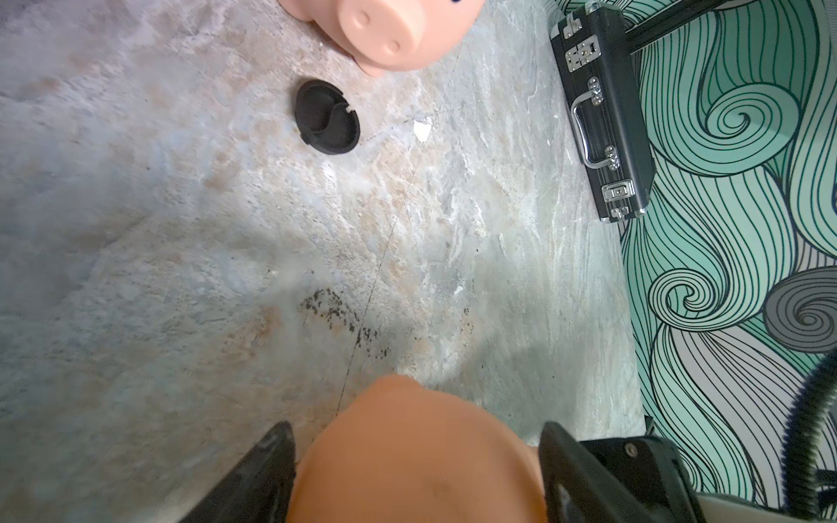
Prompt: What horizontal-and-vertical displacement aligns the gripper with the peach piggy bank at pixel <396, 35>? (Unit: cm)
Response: left by 0.7, then up by 11.5

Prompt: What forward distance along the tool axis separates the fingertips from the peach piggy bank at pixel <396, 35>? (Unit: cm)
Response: 9.3

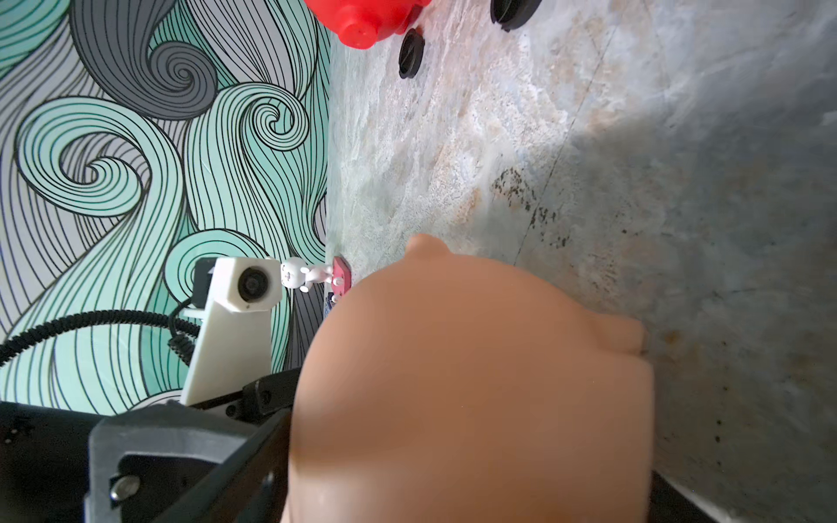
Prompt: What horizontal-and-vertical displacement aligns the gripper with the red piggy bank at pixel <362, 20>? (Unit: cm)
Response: left by 5.0, then up by 13.8

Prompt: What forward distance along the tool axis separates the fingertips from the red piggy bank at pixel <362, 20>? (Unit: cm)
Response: 20.5

